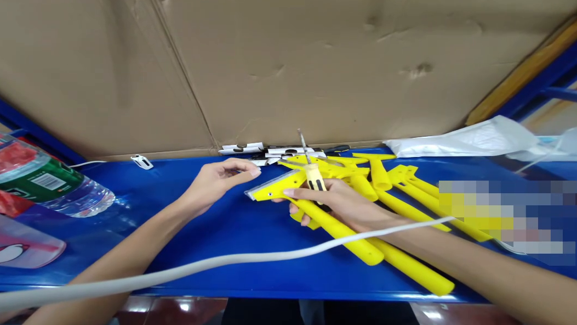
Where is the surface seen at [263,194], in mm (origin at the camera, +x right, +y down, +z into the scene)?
(-42, 69, 277)

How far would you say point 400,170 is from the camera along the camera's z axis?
42.2 cm

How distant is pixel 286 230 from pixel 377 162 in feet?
0.979

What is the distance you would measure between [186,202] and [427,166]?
0.584 m

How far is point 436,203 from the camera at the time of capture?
1.260 feet

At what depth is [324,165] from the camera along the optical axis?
42.7 centimetres

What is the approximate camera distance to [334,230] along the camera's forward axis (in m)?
0.253

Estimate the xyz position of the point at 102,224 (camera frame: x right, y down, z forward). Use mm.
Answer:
(-371, 165, 278)

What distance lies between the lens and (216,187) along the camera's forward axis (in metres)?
0.238

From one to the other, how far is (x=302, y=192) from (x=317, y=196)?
0.022m

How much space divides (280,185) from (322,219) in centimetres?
8.7

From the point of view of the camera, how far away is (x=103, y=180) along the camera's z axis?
46.6 cm

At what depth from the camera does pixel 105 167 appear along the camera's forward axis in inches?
18.73

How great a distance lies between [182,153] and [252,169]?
0.316 meters

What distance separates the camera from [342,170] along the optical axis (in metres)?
0.413

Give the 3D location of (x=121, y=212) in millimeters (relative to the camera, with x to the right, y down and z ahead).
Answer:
(-410, 164, 354)

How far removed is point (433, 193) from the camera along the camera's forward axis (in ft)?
1.269

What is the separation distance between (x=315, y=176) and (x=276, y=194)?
7.2 cm
